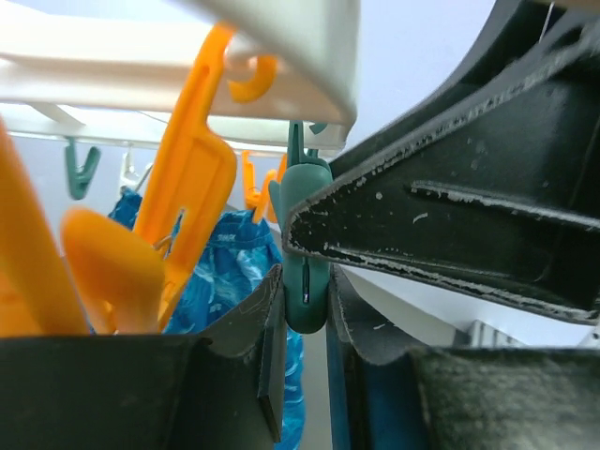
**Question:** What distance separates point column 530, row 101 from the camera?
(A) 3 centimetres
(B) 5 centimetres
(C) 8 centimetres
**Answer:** C

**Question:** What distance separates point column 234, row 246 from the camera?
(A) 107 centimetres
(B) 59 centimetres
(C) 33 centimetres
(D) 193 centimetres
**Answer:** C

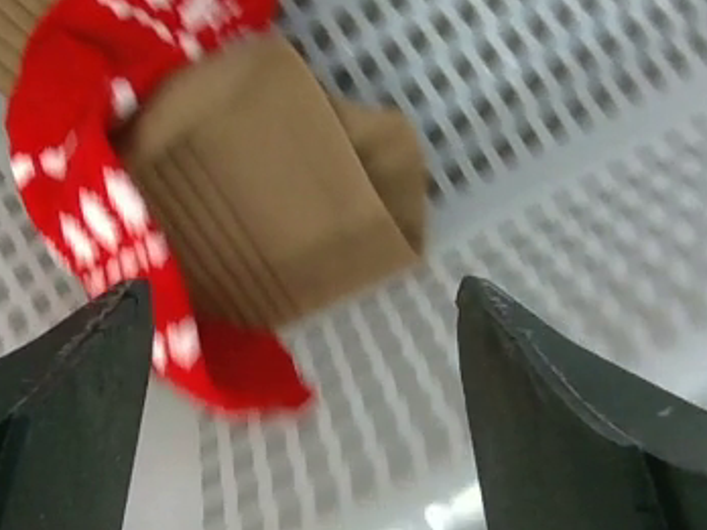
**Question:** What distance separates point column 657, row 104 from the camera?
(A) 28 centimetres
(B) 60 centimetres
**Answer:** A

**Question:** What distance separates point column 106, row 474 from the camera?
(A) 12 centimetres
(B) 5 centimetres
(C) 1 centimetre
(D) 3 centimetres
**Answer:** A

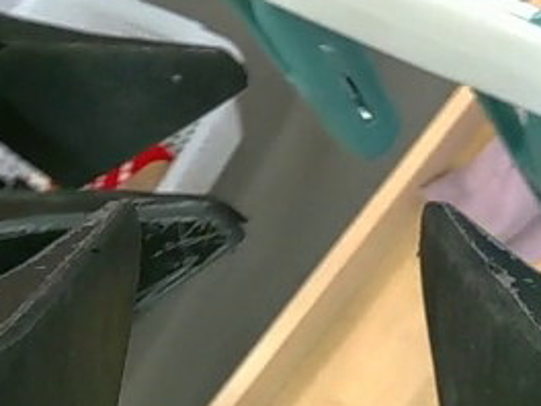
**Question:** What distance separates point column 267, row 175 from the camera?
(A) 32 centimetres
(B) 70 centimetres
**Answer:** B

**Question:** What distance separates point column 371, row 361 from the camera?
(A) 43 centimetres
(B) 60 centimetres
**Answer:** B

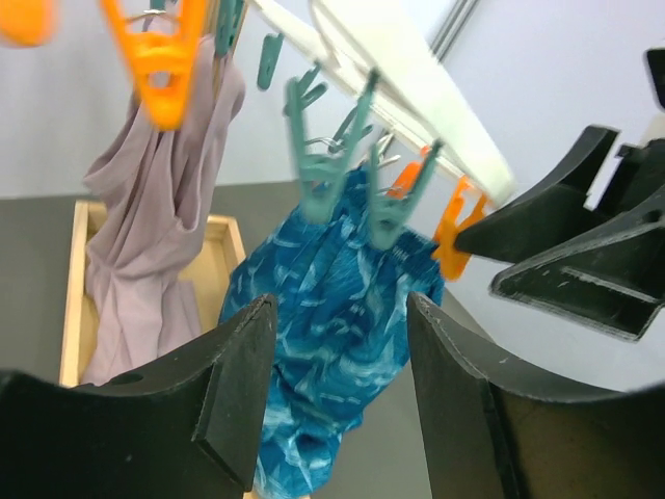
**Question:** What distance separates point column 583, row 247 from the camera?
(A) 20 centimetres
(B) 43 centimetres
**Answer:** A

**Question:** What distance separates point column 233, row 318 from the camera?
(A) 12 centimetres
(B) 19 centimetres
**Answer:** A

